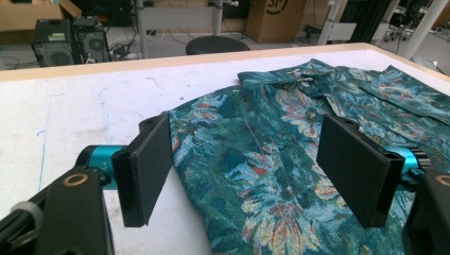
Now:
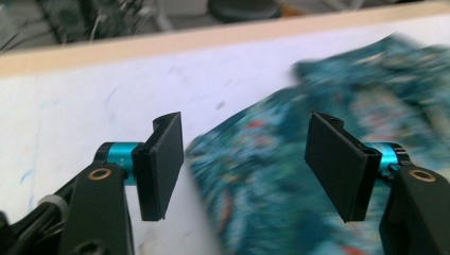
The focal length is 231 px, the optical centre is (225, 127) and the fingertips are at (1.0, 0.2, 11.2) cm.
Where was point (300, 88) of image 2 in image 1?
[238, 85]
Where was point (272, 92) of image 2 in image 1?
[218, 89]
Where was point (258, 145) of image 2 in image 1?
[206, 117]
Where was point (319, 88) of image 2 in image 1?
[252, 85]
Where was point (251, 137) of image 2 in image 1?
[201, 112]
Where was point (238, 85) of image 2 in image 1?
[196, 87]
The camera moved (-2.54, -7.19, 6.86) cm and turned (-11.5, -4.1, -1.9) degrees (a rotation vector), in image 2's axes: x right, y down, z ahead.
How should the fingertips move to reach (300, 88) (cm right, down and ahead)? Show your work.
In image 1: (238, 85)
Lens distortion: small
Without the rotation = (238, 85) rotated by (11.5, 4.1, 1.9) degrees = (258, 35)
Shift in y = 35 - 88 = -53 px
Pixels from centre = 35 - 127 = -92 px
Depth = (focal length * move down - pixels from centre * move ahead) / shift = (231 * (-7.19) - (-92) * 6.86) / (-53) = (-1660.89 - (-631.12)) / (-53) = -1029.77 / (-53) = 19.4 cm
Right of the camera = (x - centre x) * depth / focal length = (300 - 225) * 19.4 / 231 = 6.3 cm
Down from the camera = (y - centre y) * depth / focal length = (88 - 127) * 19.4 / 231 = -3.3 cm
From the fingertips = (right, down, depth) - fingertips = (6.3, -3.3, 19.4) - (1.0, 0.2, 11.2) = (5.3, -3.5, 8.2) cm
Would the fingertips close on that exact spot? no
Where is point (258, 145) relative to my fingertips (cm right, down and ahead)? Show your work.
In image 1: (206, 117)
Lens distortion: small
Without the rotation = (206, 117) rotated by (11.5, 4.1, 1.9) degrees = (223, 69)
Shift in y = 69 - 145 = -76 px
Pixels from centre = 69 - 127 = -58 px
Depth = (focal length * move down - pixels from centre * move ahead) / shift = (231 * (-7.19) - (-58) * 6.86) / (-76) = (-1660.89 - (-397.88)) / (-76) = -1263.01 / (-76) = 16.6 cm
Right of the camera = (x - centre x) * depth / focal length = (258 - 225) * 16.6 / 231 = 2.4 cm
Down from the camera = (y - centre y) * depth / focal length = (145 - 127) * 16.6 / 231 = 1.3 cm
From the fingertips = (right, down, depth) - fingertips = (2.4, 1.3, 16.6) - (1.0, 0.2, 11.2) = (1.4, 1.1, 5.4) cm
Would the fingertips close on that exact spot? no
